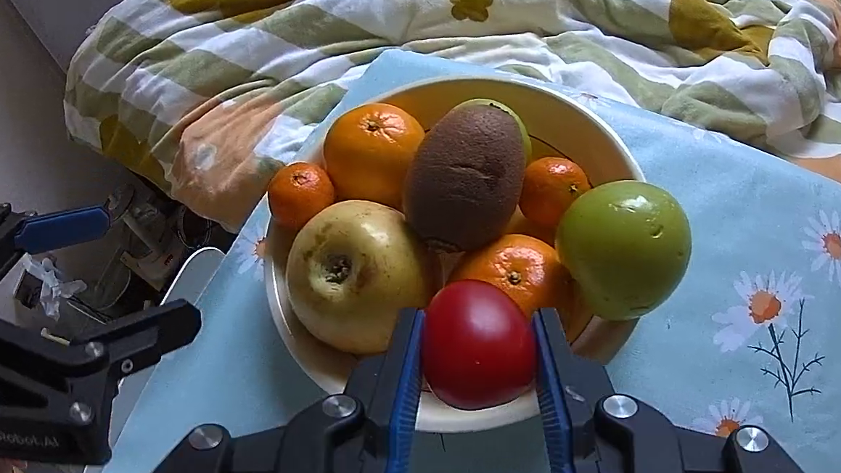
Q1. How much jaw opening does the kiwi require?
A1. My estimate is 1.9 inches.

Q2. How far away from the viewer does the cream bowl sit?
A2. Depth: 8.9 inches.

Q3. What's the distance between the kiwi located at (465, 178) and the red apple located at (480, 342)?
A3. 3.4 inches or so.

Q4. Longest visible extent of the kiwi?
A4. I'd guess 2.7 inches.

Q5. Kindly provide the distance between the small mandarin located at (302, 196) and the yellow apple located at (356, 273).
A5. Looks like 2.4 inches.

